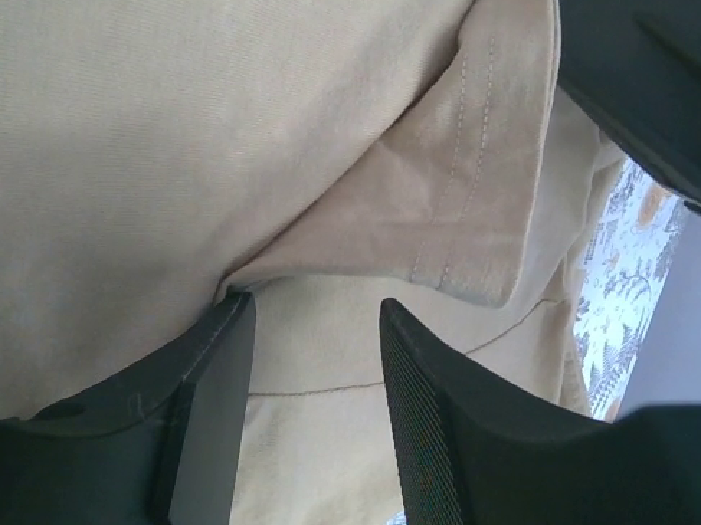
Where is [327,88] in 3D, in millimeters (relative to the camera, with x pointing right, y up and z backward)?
(-6, 45, -145)

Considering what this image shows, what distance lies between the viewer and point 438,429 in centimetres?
7.6

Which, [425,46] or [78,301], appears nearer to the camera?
[78,301]

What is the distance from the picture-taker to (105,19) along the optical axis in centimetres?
10.1

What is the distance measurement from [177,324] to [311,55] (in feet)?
0.246

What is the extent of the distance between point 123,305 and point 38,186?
0.113 feet

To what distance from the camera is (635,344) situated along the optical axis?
1.656 feet

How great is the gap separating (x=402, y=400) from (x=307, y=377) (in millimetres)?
83

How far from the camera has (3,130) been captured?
0.314 ft

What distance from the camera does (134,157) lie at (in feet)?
0.378

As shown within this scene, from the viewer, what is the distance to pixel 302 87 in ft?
0.460

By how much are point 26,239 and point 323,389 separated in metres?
0.112

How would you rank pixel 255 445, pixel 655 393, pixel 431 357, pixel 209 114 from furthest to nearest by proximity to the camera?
pixel 655 393 → pixel 255 445 → pixel 209 114 → pixel 431 357

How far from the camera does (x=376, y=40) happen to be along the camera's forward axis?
0.153 m

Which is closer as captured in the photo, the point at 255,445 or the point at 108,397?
the point at 108,397

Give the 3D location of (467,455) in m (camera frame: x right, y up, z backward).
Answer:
(0.012, -0.021, -0.062)

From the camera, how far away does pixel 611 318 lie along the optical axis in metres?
0.421

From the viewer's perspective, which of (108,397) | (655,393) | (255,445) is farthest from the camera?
(655,393)

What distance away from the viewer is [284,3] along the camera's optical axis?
127mm

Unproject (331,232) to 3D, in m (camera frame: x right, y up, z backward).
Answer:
(-0.005, 0.008, -0.155)

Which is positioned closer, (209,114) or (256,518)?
(209,114)

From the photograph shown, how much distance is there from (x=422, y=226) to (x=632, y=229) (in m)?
0.275

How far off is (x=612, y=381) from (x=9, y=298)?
0.495 m
